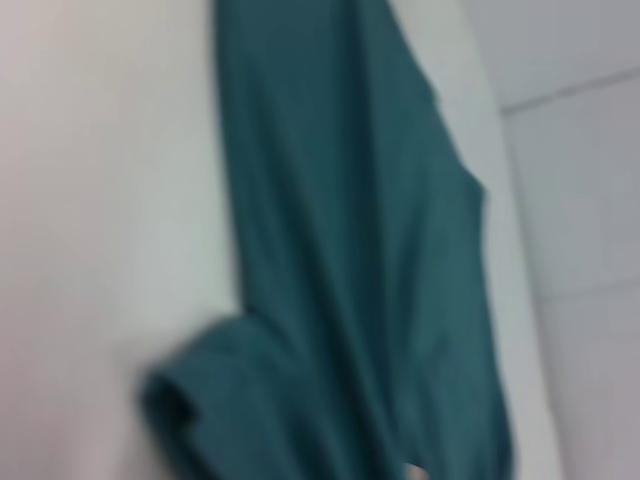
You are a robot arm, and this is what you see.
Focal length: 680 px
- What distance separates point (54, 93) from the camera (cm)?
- 20.4 centimetres.
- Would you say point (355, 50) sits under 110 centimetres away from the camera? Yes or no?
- Yes.
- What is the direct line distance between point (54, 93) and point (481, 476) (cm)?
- 42.7 centimetres.
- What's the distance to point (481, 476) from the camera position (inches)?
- 20.1 inches.
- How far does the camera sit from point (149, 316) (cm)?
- 21.9 centimetres.
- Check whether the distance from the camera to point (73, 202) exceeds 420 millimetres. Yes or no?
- No.
